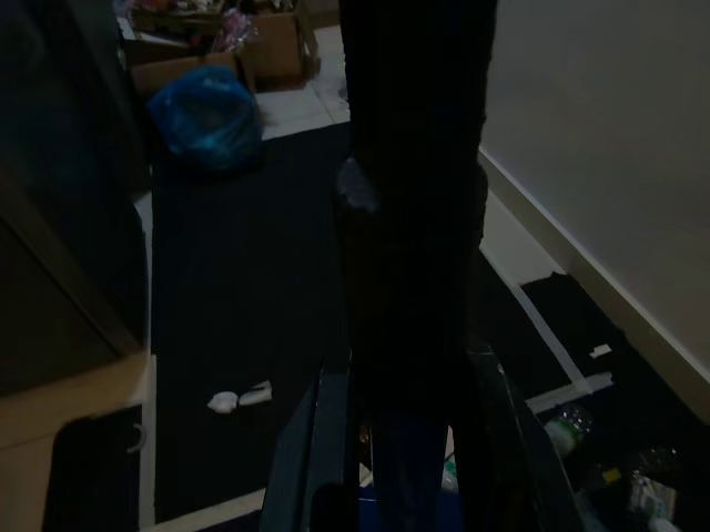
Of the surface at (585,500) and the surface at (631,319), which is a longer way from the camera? The farther one is the surface at (631,319).
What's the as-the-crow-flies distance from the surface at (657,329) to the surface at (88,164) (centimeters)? Close to 131.5cm.
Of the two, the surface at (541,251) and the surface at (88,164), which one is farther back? The surface at (541,251) is further.
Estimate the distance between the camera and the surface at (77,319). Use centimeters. Somewhere near 91.2cm.
